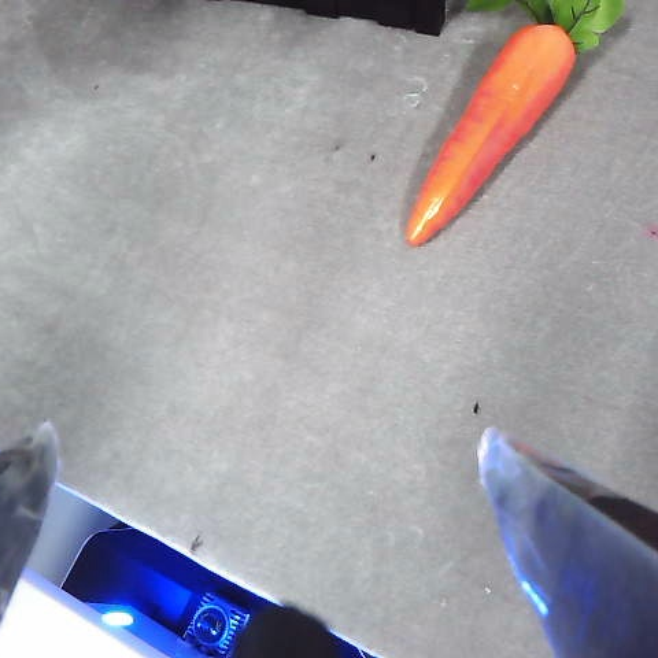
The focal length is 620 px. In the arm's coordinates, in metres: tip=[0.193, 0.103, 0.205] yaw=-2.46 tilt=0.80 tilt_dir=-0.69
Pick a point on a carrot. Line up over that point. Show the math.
Carrot: at (495, 117)
Where the gripper would land: (348, 532)
Offset right in the image ≈ 0.092 m
Offset up in the image ≈ 0.212 m
Image right, in the arm's axes = (cos(yaw), sin(yaw)) = (cos(-2.46), sin(-2.46)) = (-0.777, -0.630)
Image up, in the arm's axes = (-sin(yaw), cos(yaw)) = (0.630, -0.777)
Move = offset right * image right + offset up * image up = 0.092 * (-0.777, -0.630) + 0.212 * (0.630, -0.777) = (0.062, -0.223) m
Goal = tip + move = (0.193, 0.103) + (0.062, -0.223) = (0.255, -0.120) m
Distance to move = sqrt(0.062^2 + (-0.223)^2) = 0.231 m
Already lined up (within 0.02 m)? 0.231 >= 0.02, so no
